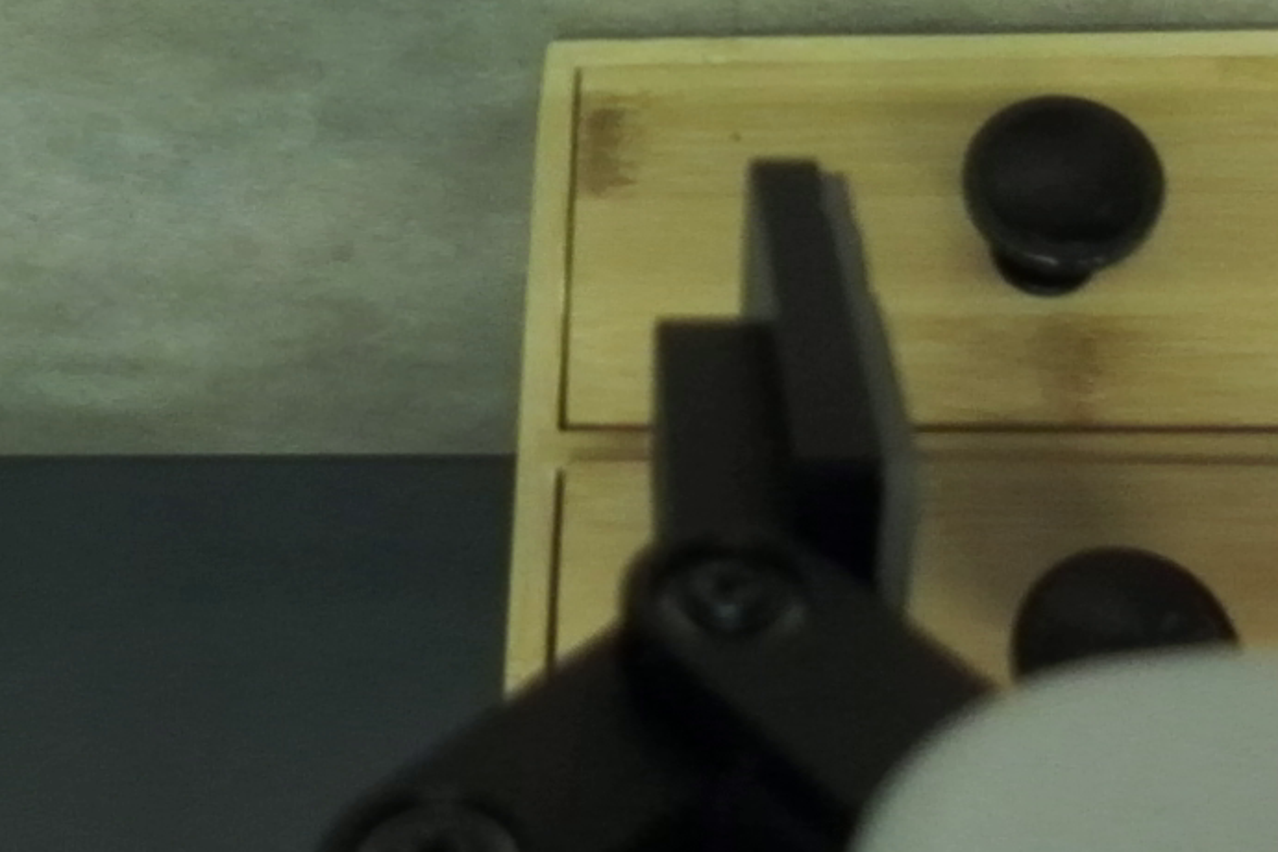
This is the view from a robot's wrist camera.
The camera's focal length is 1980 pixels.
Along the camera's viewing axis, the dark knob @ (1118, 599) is 267 millimeters out.
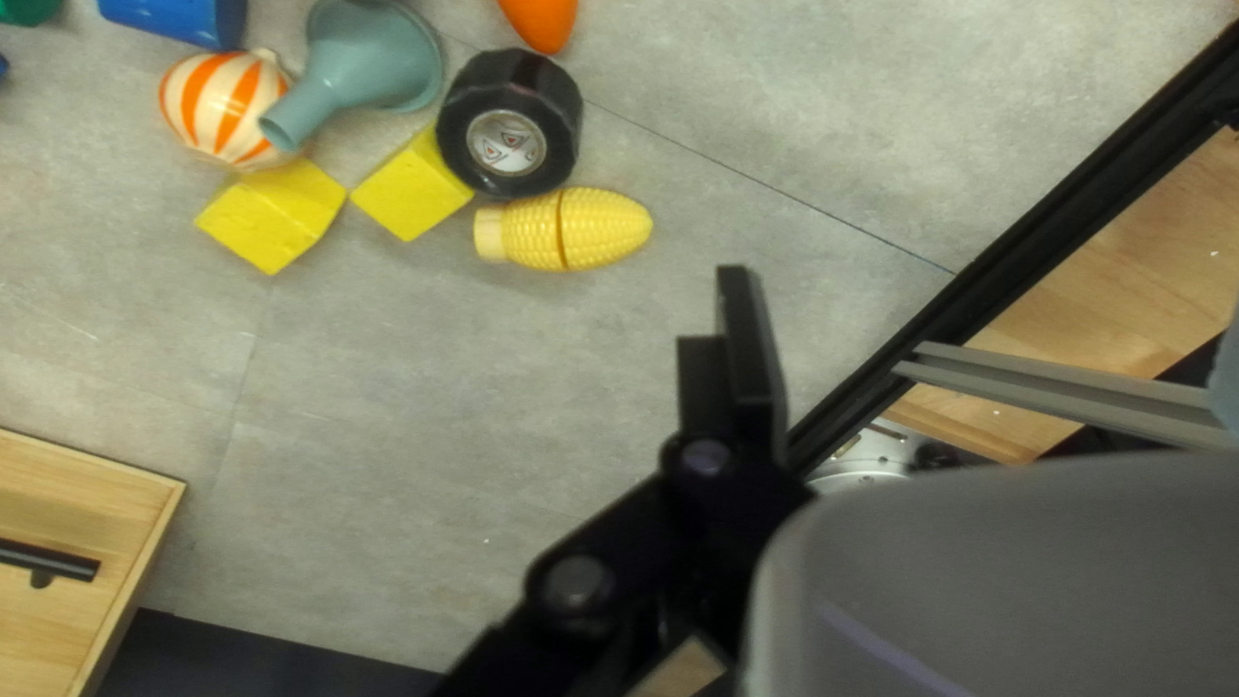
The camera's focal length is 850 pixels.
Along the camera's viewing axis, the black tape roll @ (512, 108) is 324 millimeters out.
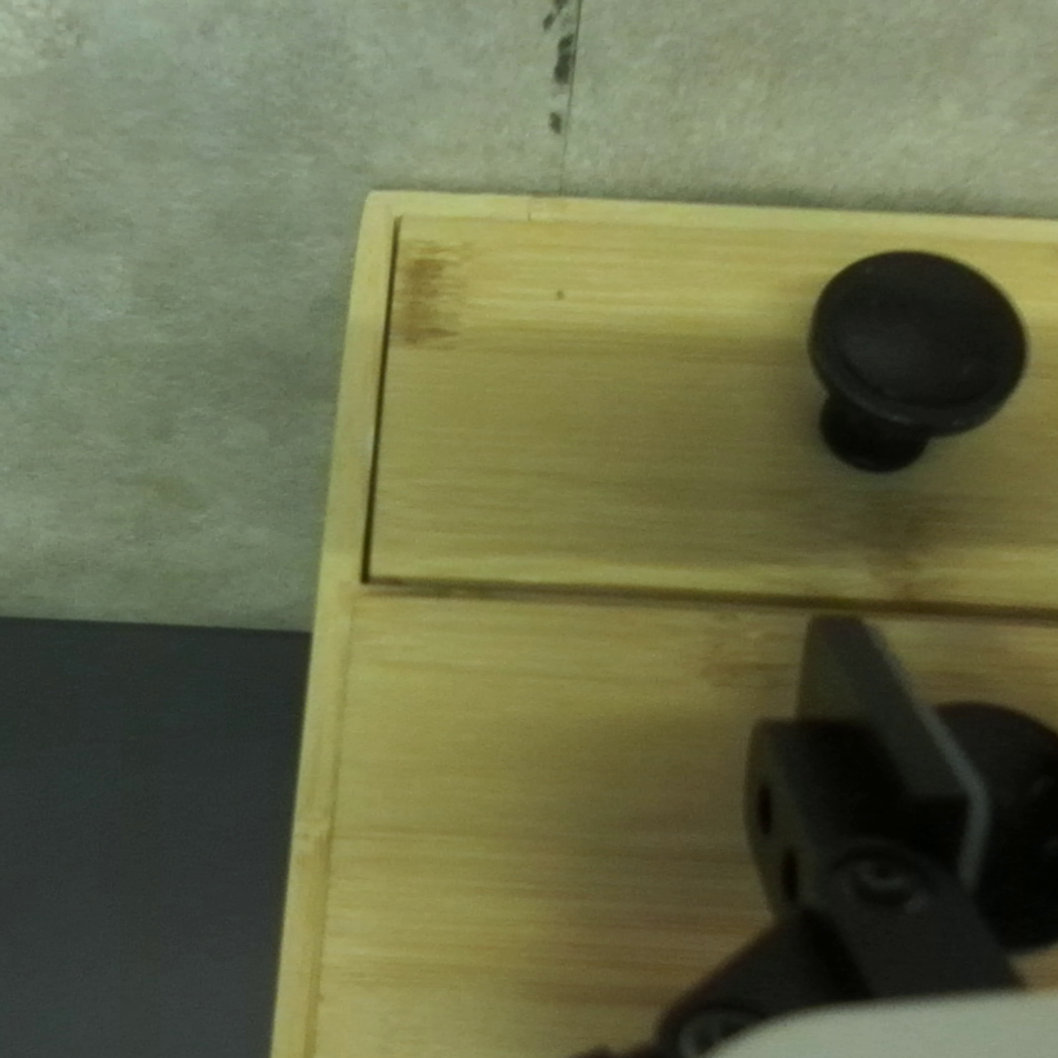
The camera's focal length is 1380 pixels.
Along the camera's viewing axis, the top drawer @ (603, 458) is 208 millimeters out.
